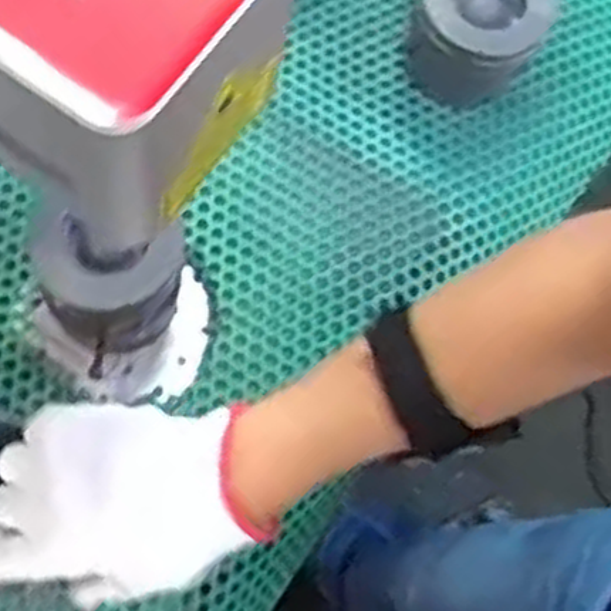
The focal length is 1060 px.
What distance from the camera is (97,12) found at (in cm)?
30.4

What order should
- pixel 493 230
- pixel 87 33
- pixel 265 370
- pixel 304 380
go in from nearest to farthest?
pixel 87 33 → pixel 304 380 → pixel 265 370 → pixel 493 230

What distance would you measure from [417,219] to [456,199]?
0.035 metres

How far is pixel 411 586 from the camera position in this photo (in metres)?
0.992

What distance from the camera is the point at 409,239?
2.411ft

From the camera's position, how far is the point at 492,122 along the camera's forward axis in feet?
2.567

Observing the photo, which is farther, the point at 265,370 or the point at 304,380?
the point at 265,370

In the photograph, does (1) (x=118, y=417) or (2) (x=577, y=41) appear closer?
(1) (x=118, y=417)

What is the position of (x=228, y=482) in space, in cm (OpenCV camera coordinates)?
(-3.6, 8.1, 49.7)

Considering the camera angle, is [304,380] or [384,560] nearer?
[304,380]

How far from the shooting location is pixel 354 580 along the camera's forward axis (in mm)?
1345

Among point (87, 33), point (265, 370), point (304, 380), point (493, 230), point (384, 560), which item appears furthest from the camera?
point (384, 560)

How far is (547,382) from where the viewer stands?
1.570ft

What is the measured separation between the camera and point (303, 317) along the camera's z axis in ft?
2.314

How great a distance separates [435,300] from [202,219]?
251 millimetres

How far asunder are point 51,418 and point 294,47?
0.361 meters

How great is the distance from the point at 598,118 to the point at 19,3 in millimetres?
612

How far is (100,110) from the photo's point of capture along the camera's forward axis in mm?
291

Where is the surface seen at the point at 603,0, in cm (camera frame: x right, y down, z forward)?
(23.2, -23.8, 83.3)

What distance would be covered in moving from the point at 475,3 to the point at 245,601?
419 mm

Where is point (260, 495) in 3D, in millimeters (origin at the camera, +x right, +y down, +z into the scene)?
(-21, 86, 494)

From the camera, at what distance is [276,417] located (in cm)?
49.5

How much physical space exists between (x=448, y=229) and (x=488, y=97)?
114 millimetres
